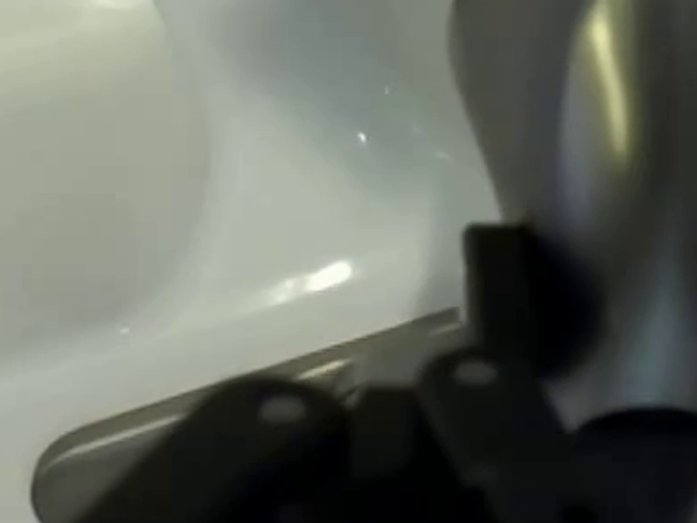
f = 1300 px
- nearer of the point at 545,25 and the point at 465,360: the point at 465,360
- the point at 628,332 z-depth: 16cm
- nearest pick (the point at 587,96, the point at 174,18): the point at 587,96
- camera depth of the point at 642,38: 15cm
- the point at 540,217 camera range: 16cm
